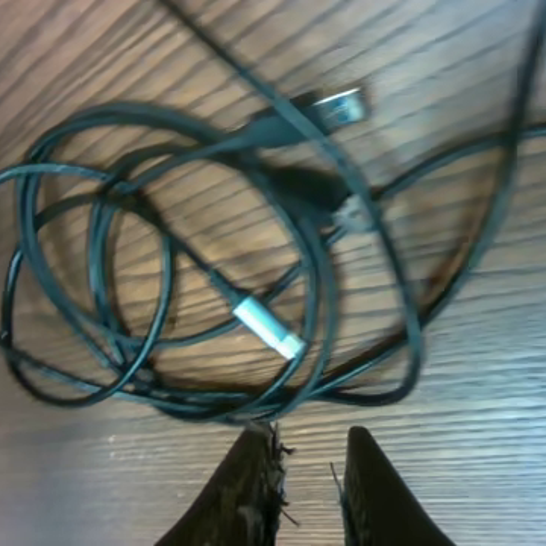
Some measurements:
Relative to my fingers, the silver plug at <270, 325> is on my left.
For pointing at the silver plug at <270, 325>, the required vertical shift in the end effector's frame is down.
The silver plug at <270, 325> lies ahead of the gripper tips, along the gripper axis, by 10 centimeters.
